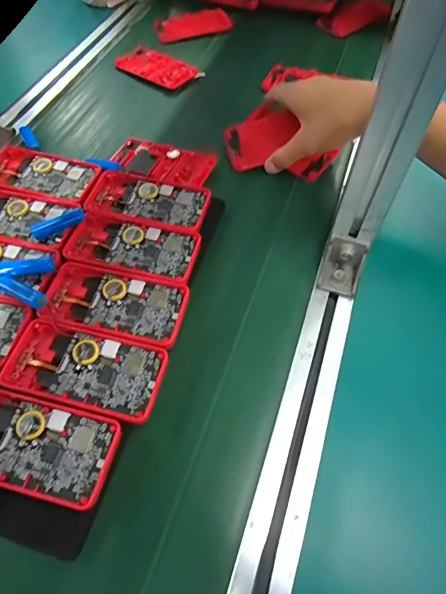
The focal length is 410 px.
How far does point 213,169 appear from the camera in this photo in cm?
48.9

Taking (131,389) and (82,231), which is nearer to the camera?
(131,389)

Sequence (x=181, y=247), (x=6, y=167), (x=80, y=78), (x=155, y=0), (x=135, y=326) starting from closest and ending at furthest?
1. (x=135, y=326)
2. (x=181, y=247)
3. (x=6, y=167)
4. (x=80, y=78)
5. (x=155, y=0)

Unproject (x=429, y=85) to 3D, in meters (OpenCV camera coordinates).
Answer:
(0.132, -0.135, 0.264)

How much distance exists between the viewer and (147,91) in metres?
0.584

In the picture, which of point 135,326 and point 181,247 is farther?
point 181,247

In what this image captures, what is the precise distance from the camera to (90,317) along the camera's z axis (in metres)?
0.360

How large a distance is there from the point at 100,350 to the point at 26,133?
1.109 feet

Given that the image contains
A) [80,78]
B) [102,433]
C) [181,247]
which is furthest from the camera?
[80,78]

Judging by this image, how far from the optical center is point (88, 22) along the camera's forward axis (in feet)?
2.359

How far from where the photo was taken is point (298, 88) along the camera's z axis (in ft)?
1.432

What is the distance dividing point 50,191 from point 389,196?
341 millimetres

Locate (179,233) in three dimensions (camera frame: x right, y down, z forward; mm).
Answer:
(-43, -63, 412)

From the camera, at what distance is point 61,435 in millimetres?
306

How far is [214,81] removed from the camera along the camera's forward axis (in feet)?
2.019

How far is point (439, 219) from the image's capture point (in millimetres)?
423

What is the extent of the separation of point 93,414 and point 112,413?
14mm

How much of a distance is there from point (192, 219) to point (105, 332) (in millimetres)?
149

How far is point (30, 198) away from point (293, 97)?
299mm

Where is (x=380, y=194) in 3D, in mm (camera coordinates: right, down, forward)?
(129, -84, 341)

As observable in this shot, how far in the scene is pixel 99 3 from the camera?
2.353ft

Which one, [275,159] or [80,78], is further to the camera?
[80,78]

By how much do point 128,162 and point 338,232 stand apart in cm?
26.7
